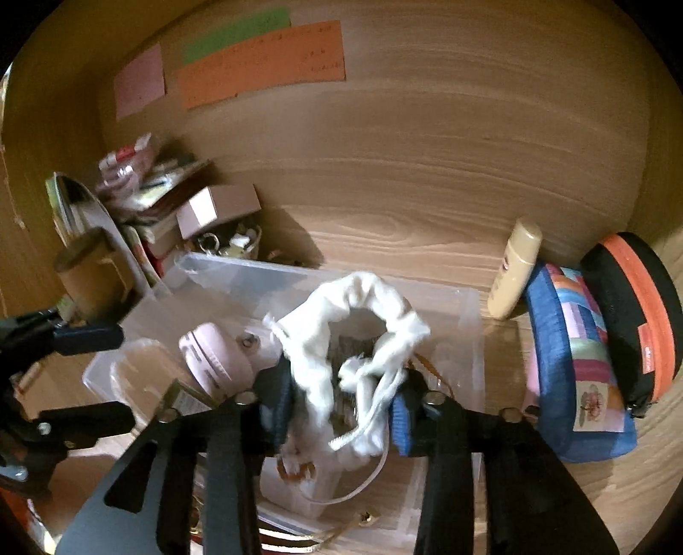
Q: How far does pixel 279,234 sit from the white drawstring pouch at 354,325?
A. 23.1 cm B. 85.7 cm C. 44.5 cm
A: A
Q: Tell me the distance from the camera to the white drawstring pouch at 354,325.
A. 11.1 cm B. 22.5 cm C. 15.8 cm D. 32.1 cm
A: A
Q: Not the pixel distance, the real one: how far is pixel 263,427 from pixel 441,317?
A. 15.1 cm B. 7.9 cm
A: A
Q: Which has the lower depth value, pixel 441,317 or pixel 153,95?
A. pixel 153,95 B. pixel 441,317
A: B
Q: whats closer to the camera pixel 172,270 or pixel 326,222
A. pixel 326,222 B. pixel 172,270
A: B
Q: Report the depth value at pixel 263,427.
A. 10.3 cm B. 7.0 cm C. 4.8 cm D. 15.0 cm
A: B
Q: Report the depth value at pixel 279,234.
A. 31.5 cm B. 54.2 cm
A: A
